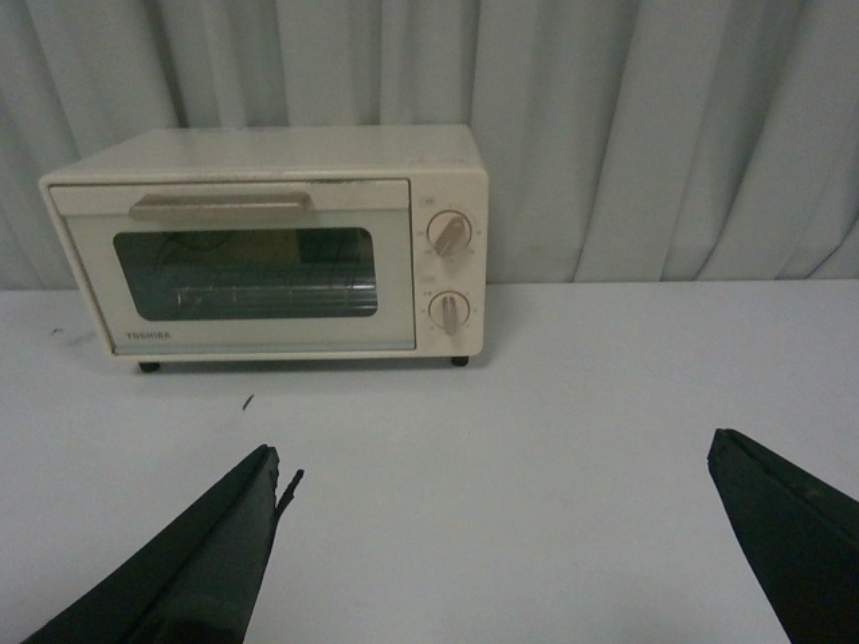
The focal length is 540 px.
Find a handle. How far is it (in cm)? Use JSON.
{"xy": [156, 207], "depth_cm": 42.0}
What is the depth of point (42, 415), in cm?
49.1
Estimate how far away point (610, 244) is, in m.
0.652
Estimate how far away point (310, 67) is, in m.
0.544
